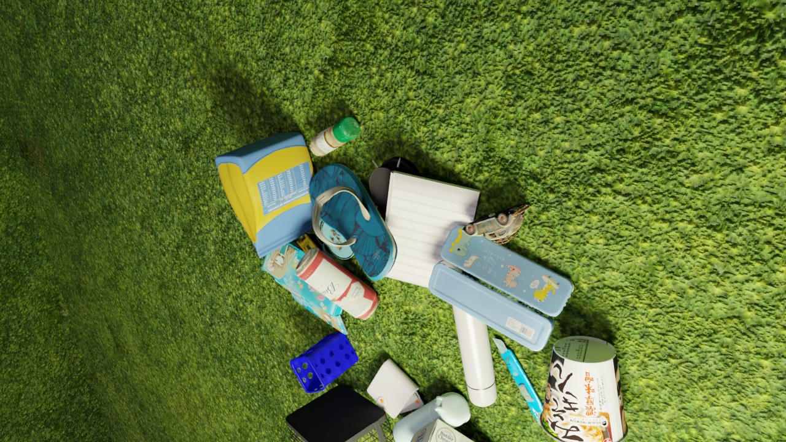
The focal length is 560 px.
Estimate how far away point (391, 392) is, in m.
1.17
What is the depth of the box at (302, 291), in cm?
123.7
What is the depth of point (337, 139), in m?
0.98
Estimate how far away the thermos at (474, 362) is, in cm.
97.1
